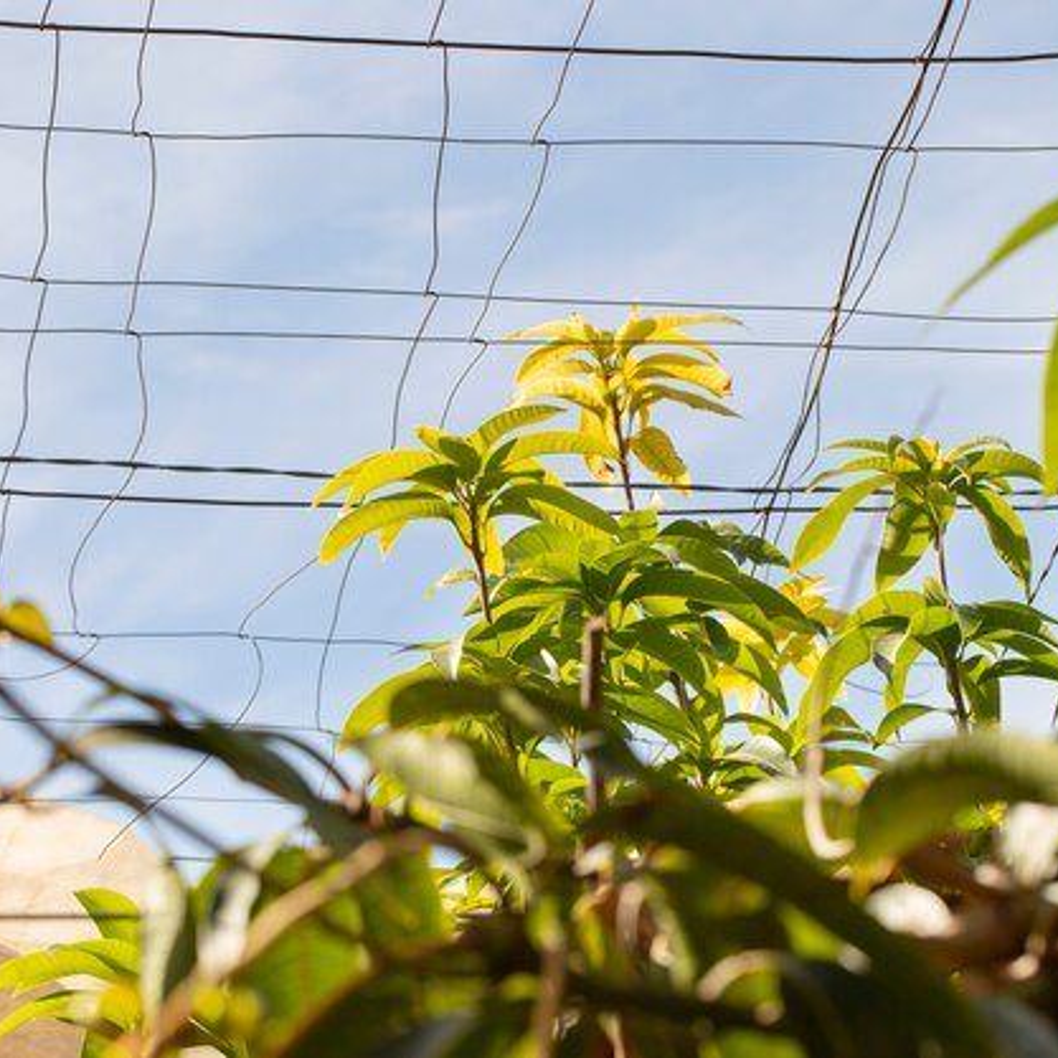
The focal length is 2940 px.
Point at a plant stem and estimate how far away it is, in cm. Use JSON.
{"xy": [594, 698], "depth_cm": 169.4}
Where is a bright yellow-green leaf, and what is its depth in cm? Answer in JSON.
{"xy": [985, 780], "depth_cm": 129.3}
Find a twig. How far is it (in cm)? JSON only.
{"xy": [95, 767], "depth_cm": 136.3}
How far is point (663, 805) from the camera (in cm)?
132.6
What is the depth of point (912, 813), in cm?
133.3
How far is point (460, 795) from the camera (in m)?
1.373
